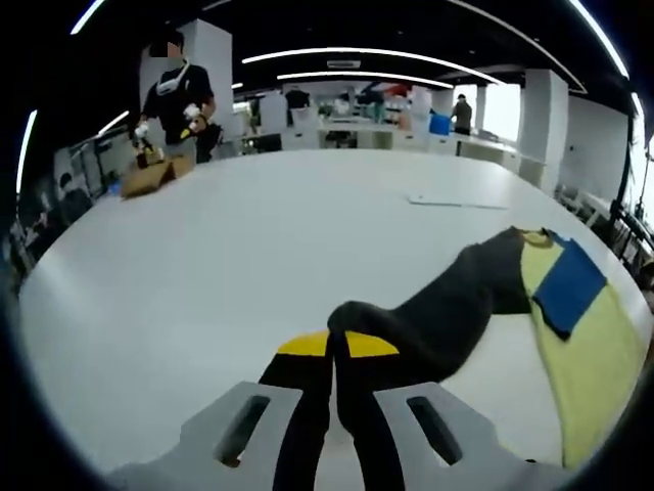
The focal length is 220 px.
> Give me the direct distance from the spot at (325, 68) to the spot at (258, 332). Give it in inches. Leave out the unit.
271.5
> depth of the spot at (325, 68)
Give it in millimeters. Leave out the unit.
4814
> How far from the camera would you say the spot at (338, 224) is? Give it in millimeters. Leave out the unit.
358
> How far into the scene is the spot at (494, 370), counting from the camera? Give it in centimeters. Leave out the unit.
13.4
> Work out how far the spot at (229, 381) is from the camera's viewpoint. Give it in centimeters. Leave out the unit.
14.2
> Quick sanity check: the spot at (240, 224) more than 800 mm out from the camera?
no
